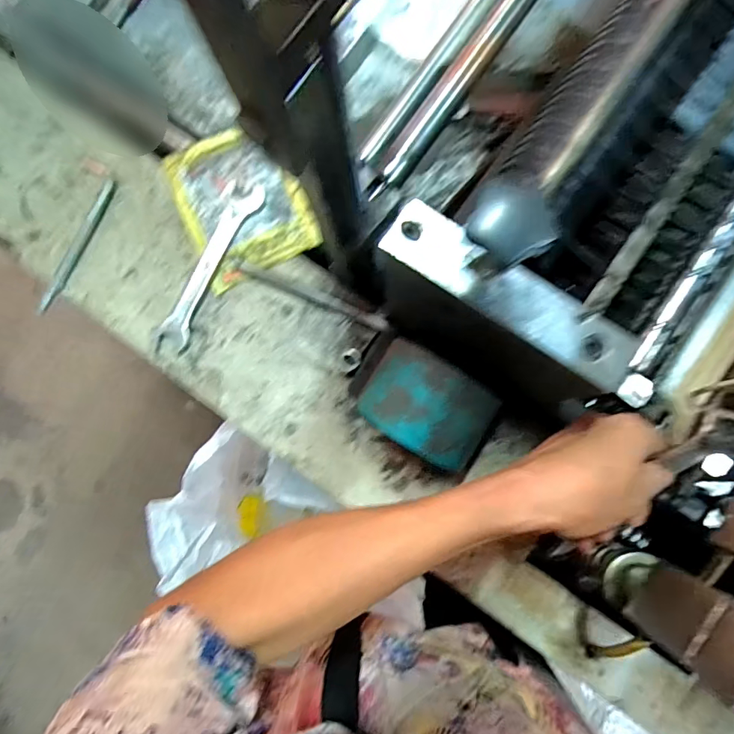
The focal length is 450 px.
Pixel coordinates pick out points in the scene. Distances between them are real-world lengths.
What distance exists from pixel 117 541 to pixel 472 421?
4.694ft

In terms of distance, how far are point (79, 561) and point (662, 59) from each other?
66.15 inches

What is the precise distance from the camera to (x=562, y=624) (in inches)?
14.93

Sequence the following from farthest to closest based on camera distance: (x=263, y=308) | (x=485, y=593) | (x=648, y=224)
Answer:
(x=263, y=308), (x=485, y=593), (x=648, y=224)

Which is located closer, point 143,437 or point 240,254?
point 240,254

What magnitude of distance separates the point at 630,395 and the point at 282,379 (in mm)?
282

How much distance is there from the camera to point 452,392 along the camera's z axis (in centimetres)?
32.5

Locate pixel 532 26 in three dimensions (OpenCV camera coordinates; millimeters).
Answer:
(184, -378, 504)

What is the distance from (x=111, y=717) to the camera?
19.6cm

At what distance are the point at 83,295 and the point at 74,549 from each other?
4.033 feet

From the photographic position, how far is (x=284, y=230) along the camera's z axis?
43.2 cm

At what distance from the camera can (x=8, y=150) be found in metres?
0.457

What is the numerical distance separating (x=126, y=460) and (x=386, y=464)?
1.186 meters

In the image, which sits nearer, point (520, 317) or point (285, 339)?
point (520, 317)

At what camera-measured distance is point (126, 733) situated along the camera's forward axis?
19.1 centimetres

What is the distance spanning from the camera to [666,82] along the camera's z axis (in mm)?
323

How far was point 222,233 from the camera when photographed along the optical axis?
43.3cm

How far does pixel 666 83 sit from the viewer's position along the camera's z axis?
1.062 feet

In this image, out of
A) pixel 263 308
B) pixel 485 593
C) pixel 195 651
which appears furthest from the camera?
pixel 263 308

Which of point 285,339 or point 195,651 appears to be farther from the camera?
point 285,339

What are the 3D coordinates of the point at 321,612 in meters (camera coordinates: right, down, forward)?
(-0.025, 0.136, 0.251)

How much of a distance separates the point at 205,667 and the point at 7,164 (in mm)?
509

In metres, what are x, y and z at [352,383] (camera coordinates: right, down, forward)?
(-0.013, 0.015, 0.409)
